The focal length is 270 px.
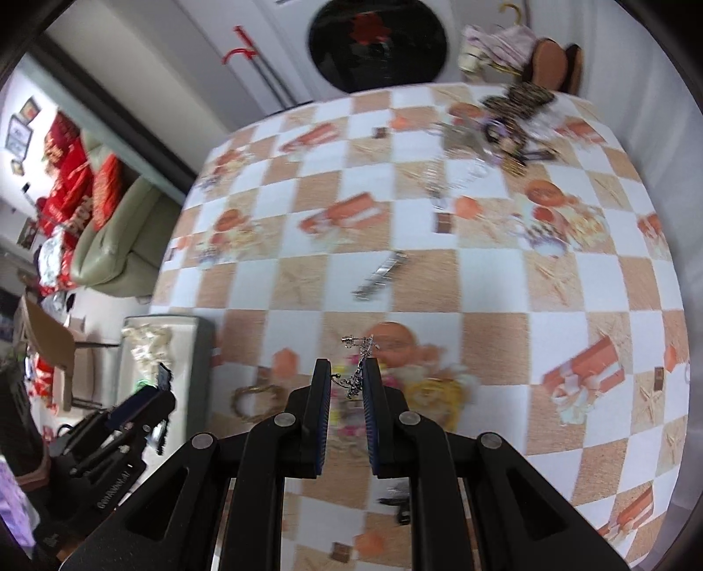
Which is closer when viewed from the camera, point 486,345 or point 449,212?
point 486,345

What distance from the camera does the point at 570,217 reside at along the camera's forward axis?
0.21 meters

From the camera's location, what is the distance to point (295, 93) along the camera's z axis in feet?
2.74

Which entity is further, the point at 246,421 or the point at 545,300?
the point at 246,421

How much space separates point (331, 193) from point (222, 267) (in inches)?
6.90

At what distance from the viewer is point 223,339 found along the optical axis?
0.30 m

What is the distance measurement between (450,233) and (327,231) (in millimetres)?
134

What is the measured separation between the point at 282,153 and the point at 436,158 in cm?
23.9

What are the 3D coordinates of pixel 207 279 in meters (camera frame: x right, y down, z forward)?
(-0.193, -0.029, 0.345)

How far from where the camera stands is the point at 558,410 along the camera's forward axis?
165 millimetres

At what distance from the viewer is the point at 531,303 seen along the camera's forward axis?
0.20 metres

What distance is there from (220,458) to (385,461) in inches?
1.78

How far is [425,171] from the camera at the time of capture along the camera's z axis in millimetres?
283

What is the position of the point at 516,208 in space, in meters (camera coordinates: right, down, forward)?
(0.182, -0.097, 0.233)

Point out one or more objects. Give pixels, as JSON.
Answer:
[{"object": "silver chain", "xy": [359, 365]}]

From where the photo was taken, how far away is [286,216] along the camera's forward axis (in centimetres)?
32.9

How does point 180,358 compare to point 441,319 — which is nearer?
point 441,319

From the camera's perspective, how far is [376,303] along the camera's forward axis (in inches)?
9.96
